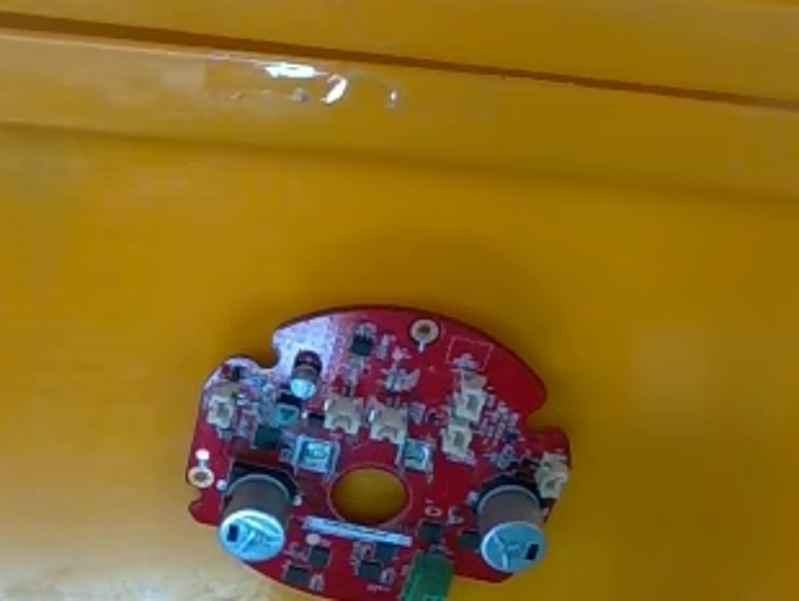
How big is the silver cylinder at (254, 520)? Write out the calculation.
True span ≈ 2.1 cm
Endpoints: (248, 563), (261, 476)
Span in the image = sqrt((261 - 248)^2 + (563 - 476)^2) = 88 px
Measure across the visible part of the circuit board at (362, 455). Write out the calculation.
True span ≈ 9.3 cm
Endpoints: (189, 455), (568, 455)
Span in the image = 568 - 189 = 379 px
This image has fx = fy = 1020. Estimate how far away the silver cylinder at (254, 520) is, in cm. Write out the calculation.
Distance from the camera = focal length * true span / span in the image = 1020 * 2.1 / 88 = 24.3 cm
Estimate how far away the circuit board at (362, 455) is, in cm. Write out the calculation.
Distance from the camera = focal length * true span / span in the image = 1020 * 9.3 / 379 = 25.0 cm
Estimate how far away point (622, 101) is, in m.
0.166
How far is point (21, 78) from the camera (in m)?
0.160
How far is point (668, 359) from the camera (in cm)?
25.4
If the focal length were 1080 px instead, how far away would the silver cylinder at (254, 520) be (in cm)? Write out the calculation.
Distance from the camera = focal length * true span / span in the image = 1080 * 2.1 / 88 = 25.8 cm
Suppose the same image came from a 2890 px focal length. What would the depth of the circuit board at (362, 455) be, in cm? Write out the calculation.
Distance from the camera = focal length * true span / span in the image = 2890 * 9.3 / 379 = 70.9 cm
